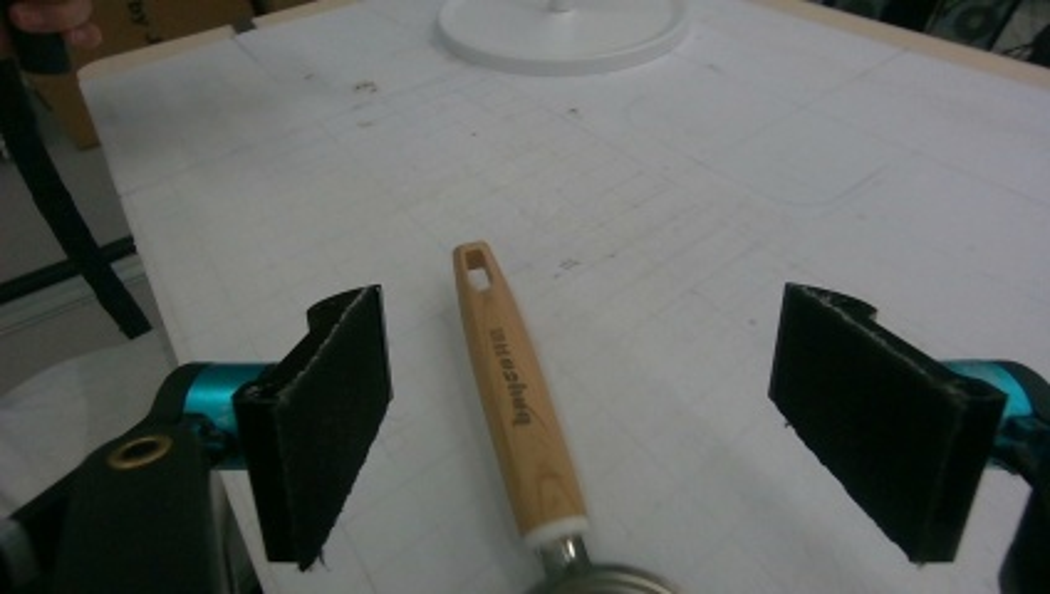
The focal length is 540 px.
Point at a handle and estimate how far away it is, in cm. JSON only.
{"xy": [541, 483], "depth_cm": 16.2}
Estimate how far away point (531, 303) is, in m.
0.238
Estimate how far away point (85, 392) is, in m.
0.315
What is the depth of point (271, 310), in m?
0.242
